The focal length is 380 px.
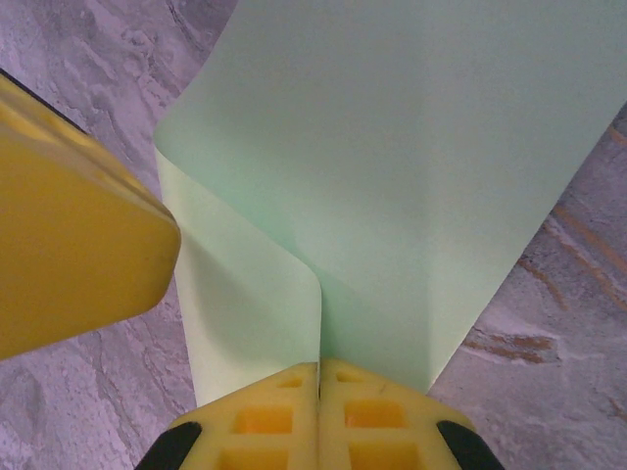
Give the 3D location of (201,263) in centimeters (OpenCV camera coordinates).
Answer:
(-3.3, 0.8, 11.3)

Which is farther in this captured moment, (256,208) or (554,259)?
(256,208)

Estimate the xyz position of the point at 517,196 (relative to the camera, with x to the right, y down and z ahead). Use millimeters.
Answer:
(42, -8, 78)

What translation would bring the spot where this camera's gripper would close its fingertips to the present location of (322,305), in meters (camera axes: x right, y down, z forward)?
(0.001, -0.018, 0.002)

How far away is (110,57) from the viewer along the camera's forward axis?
138mm

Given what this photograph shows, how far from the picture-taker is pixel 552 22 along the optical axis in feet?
0.250

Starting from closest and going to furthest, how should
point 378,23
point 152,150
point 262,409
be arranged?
point 262,409, point 378,23, point 152,150

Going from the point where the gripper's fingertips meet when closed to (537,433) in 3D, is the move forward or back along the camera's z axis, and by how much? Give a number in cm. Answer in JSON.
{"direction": "back", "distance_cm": 1.8}

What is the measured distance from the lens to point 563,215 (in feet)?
0.245

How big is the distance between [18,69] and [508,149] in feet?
0.649

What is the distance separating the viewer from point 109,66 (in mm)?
137

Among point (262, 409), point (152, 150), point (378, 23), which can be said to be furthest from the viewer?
point (152, 150)

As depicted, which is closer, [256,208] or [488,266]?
[488,266]

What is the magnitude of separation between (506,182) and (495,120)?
1.3cm

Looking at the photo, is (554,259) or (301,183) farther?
(301,183)

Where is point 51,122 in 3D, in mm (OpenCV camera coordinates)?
(-46, -20, 66)

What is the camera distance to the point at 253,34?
109 millimetres

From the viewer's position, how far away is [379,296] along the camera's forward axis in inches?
3.52

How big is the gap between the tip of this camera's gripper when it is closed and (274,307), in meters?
0.021

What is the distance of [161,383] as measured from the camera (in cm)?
12.2

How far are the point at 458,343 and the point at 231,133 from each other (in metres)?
0.082

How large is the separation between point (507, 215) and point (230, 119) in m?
0.078

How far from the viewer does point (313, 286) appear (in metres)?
0.097

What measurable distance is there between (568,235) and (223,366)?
0.299 ft

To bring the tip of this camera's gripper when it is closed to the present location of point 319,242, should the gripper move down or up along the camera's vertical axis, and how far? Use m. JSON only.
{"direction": "up", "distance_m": 0.034}

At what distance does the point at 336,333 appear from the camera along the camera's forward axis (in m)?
0.094

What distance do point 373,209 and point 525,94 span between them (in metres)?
0.039
